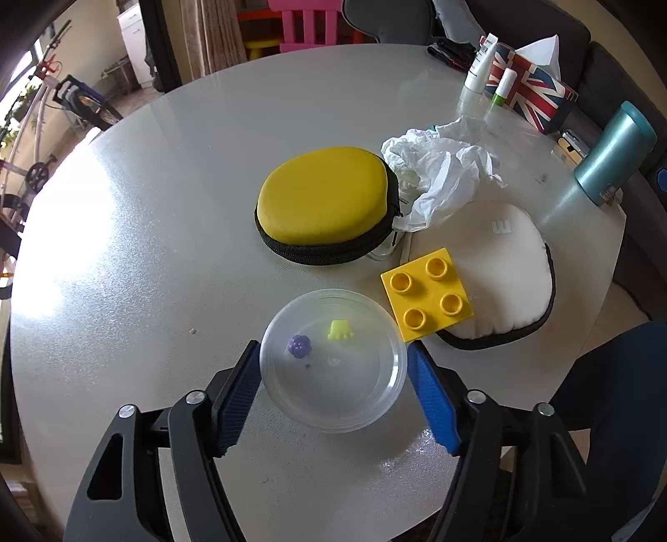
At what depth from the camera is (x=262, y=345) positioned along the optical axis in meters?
0.105

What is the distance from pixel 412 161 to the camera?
0.376 ft

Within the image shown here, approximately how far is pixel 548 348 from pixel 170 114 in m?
0.441

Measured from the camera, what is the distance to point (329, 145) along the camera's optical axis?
18.4cm

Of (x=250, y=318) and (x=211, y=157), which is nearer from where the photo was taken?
(x=250, y=318)

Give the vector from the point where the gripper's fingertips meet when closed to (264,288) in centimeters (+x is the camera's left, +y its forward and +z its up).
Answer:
(3.9, 0.6, 3.2)

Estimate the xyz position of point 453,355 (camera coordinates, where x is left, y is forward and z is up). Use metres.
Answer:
(-0.064, 0.126, -0.040)

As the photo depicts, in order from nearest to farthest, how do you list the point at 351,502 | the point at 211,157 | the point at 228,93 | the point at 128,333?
the point at 351,502 < the point at 128,333 < the point at 211,157 < the point at 228,93

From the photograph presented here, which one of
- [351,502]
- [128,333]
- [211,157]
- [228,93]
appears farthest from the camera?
[228,93]

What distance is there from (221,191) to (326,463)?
182 mm

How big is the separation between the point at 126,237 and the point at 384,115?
251 millimetres

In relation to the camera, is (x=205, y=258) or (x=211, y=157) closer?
(x=205, y=258)

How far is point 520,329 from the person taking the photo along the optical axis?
10.3cm

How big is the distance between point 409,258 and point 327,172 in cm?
6.2

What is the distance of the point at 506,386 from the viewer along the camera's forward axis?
4.67 inches

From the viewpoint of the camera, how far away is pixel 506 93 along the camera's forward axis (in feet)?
0.769

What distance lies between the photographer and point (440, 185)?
108 millimetres

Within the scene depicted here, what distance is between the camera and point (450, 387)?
3.06 inches

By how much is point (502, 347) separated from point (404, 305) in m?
0.081

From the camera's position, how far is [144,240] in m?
0.145

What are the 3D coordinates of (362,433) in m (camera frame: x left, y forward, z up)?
(-0.012, 0.110, -0.073)

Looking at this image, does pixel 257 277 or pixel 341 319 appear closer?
pixel 341 319

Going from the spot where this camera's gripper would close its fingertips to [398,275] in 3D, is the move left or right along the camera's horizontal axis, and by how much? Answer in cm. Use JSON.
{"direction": "right", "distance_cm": 2.6}

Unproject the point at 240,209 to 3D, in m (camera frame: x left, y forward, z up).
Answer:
(0.064, 0.156, 0.048)

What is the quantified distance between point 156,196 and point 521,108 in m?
0.484

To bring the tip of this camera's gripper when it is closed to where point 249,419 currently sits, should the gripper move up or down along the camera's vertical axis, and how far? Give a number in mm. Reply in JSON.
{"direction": "down", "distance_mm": 33}

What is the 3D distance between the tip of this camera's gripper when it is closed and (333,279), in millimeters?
38
